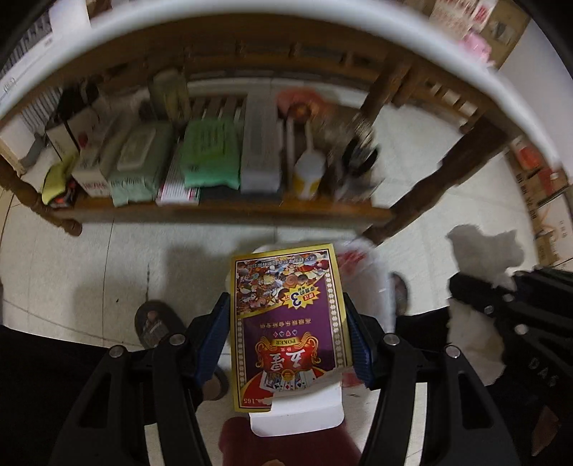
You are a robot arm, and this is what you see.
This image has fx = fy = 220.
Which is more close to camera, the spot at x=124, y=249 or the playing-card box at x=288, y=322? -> playing-card box at x=288, y=322
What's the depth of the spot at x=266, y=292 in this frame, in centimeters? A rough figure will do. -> 11
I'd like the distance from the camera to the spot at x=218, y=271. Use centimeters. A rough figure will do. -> 51
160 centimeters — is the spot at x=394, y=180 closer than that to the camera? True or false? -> true
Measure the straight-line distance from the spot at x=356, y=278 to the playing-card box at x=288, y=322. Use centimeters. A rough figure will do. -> 30
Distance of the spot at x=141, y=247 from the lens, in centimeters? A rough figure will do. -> 50
